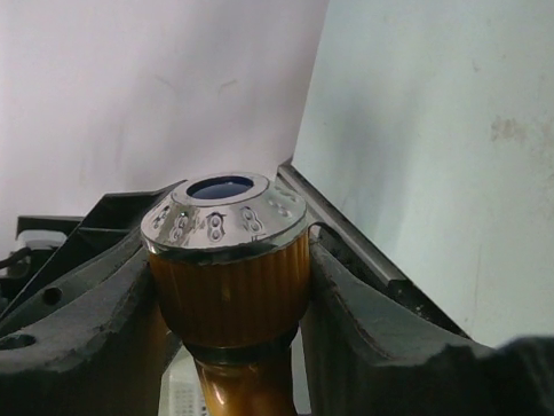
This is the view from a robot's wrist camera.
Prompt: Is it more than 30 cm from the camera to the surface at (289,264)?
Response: No.

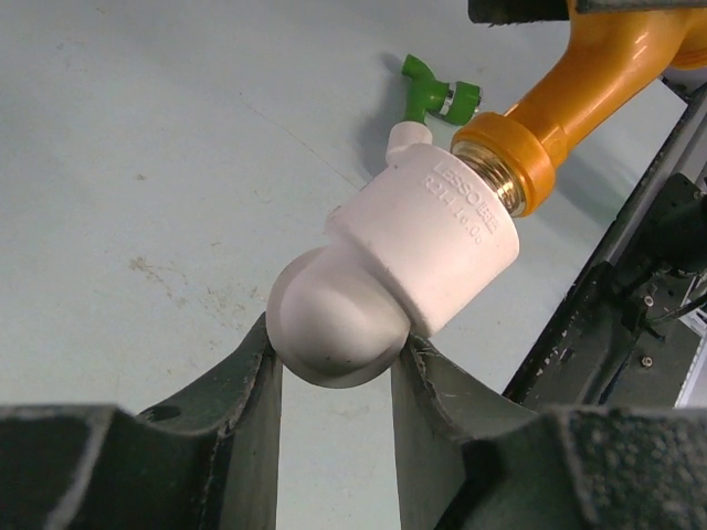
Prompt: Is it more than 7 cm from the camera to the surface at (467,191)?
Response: Yes.

